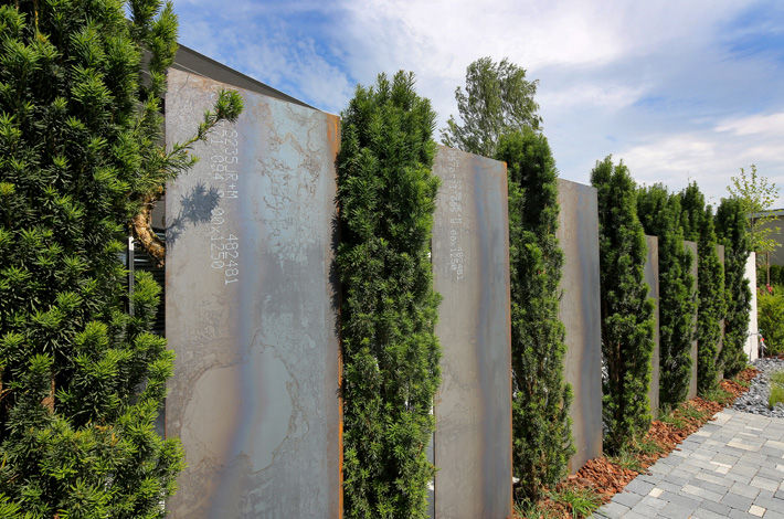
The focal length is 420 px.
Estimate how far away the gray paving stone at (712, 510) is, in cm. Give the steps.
Endpoints: (696, 511), (729, 511)
True size ≈ 30.3 cm
Apparent size = 729 - 696 = 33 px
Distance from the camera = focal length · true size / apparent size = 420 · 30.3 / 33 = 385.6 cm
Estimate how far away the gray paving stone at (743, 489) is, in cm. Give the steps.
Endpoints: (729, 493), (762, 488)
True size ≈ 32.9 cm
Apparent size = √((762 - 729)² + (493 - 488)²) = 33 px
Distance from the camera = focal length · true size / apparent size = 420 · 32.9 / 33 = 418.7 cm
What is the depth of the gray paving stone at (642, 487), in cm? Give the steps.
Endpoints: (624, 490), (656, 483)
True size ≈ 32.7 cm
Apparent size = √((656 - 624)² + (490 - 483)²) = 33 px
Distance from the camera = focal length · true size / apparent size = 420 · 32.7 / 33 = 416.2 cm
